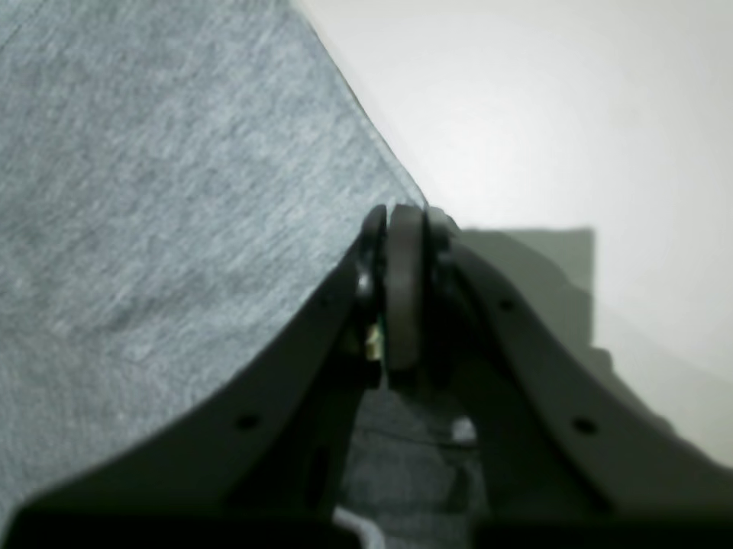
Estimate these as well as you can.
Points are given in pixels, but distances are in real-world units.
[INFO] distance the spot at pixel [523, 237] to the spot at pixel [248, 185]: 0.084 meters
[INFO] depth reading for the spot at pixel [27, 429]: 0.170 meters
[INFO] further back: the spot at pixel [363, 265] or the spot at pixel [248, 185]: The spot at pixel [248, 185]
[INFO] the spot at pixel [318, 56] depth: 0.123 meters
